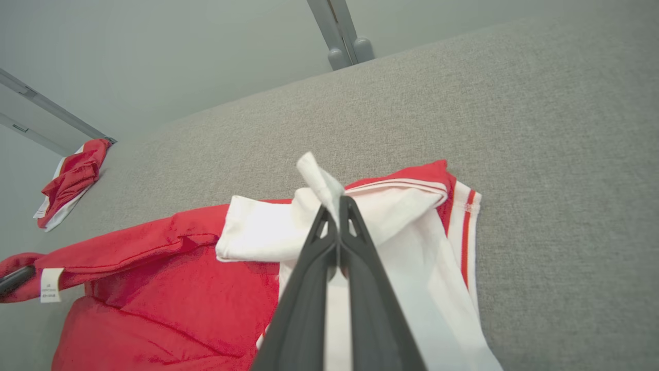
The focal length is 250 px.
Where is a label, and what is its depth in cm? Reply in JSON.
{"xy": [51, 273], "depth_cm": 21.7}
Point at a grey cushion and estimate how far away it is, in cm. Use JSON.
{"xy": [522, 99], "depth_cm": 20.8}
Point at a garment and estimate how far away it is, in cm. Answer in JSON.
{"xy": [172, 312], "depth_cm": 22.4}
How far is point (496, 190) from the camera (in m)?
0.18
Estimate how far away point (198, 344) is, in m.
0.20
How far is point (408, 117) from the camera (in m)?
0.24
